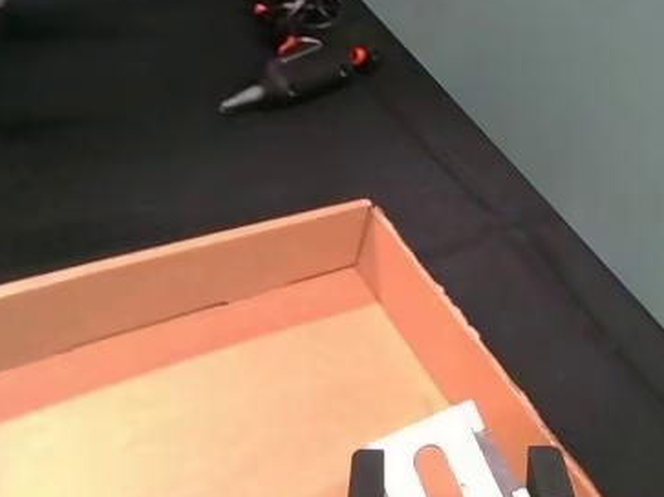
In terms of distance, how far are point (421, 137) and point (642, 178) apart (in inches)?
13.81

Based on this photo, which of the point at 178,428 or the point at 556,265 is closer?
the point at 178,428

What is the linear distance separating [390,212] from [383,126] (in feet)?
0.245

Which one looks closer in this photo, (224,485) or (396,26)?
(224,485)

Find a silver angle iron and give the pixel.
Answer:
(445,492)

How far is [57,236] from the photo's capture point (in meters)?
0.335

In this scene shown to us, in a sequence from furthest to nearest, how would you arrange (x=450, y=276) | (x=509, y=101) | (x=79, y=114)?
(x=509, y=101), (x=79, y=114), (x=450, y=276)

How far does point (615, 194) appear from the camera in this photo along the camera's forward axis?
720mm

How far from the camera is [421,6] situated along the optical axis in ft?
3.167

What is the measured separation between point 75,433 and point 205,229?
118mm

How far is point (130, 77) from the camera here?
425 millimetres

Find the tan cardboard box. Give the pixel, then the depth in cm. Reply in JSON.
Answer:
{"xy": [94, 304], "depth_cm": 28.3}

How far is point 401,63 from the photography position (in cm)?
49.5

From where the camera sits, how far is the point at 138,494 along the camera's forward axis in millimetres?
259

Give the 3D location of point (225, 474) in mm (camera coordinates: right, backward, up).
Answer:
(-38, -270, -82)

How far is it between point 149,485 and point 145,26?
0.307 m

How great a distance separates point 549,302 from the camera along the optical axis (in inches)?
14.24

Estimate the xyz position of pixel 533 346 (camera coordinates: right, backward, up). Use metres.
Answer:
(0.097, -0.341, -0.047)

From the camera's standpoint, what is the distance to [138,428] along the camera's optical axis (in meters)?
0.276
